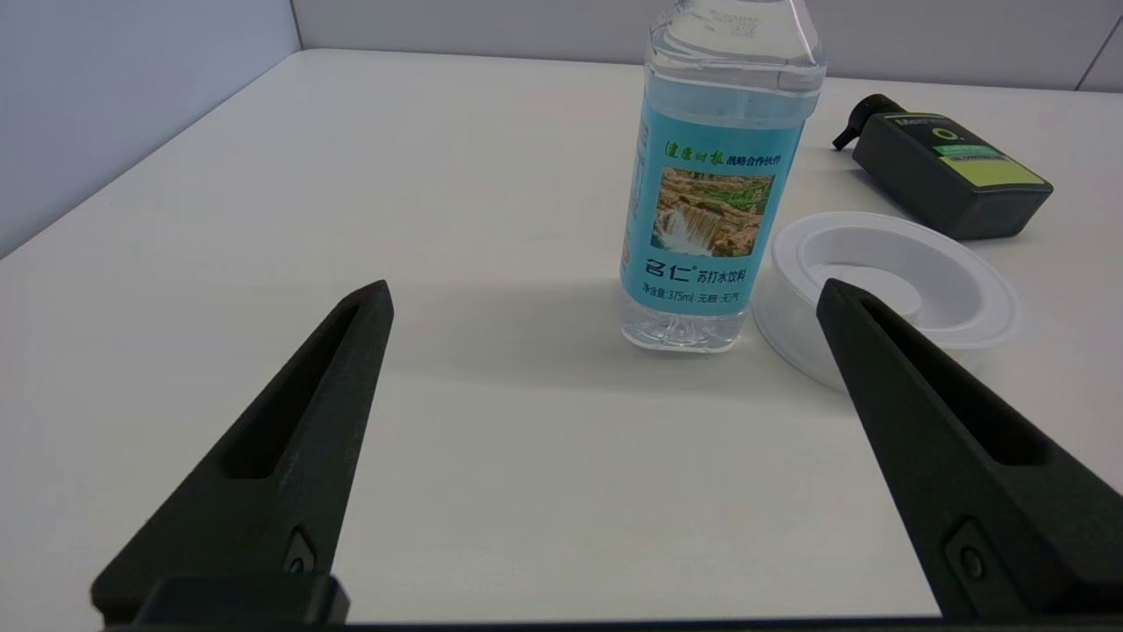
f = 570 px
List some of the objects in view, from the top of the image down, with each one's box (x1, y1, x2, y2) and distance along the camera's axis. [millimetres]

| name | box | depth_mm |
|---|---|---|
| clear plastic water bottle | [621, 0, 826, 353] | 184 |
| black bottle | [833, 94, 1053, 240] | 328 |
| white round plastic container | [750, 212, 1021, 391] | 269 |

